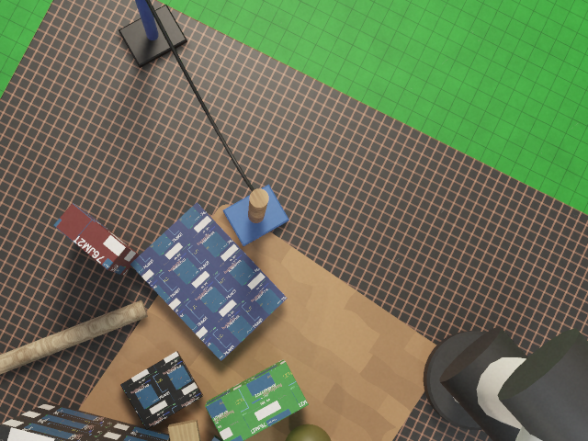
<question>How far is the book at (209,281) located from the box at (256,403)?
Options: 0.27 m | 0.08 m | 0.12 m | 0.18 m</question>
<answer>0.18 m</answer>
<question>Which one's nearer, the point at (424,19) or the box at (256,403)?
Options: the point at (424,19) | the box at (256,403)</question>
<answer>the box at (256,403)</answer>
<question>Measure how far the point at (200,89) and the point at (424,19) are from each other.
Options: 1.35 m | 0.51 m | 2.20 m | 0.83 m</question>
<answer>0.83 m</answer>
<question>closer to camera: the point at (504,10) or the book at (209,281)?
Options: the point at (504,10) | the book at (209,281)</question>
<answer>the book at (209,281)</answer>
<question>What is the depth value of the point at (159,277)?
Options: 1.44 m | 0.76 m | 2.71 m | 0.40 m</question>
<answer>1.44 m</answer>
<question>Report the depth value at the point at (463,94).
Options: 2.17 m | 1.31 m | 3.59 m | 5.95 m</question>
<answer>2.17 m</answer>
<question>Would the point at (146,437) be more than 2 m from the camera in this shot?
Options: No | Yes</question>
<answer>No</answer>
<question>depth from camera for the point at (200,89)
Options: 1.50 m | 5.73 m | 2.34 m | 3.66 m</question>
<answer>1.50 m</answer>
